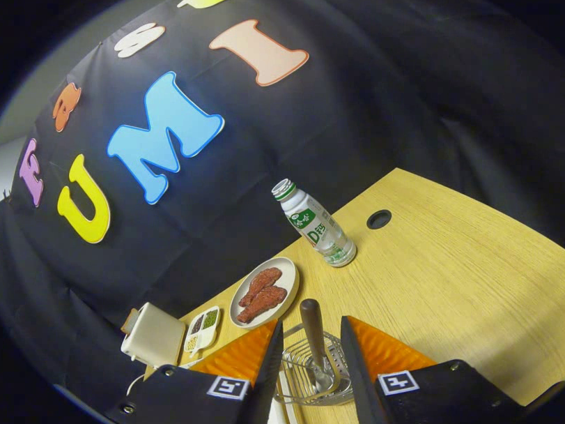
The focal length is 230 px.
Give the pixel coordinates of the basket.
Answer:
[304, 381]

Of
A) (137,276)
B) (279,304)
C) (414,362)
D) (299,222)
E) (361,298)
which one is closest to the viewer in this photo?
(414,362)

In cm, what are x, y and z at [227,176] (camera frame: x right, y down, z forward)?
(-14.6, -10.9, 58.5)

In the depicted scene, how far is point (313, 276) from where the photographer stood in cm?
41.5

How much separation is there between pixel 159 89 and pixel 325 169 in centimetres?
56.1

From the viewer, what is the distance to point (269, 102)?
524mm

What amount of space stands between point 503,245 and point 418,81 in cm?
57.7

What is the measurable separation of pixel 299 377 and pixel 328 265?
0.801 feet

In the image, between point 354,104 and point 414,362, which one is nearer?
point 414,362

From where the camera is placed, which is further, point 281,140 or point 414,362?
point 281,140

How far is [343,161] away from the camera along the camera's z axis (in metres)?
0.573

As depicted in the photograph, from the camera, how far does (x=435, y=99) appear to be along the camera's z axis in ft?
1.552

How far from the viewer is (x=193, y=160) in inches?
22.45

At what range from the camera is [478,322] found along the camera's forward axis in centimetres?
13.5

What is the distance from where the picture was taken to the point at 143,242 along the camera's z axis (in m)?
0.640

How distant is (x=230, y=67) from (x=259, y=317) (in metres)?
0.698

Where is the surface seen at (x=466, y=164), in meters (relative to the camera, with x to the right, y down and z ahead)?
(0.566, -0.188, 0.533)

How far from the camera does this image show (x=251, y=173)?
584mm
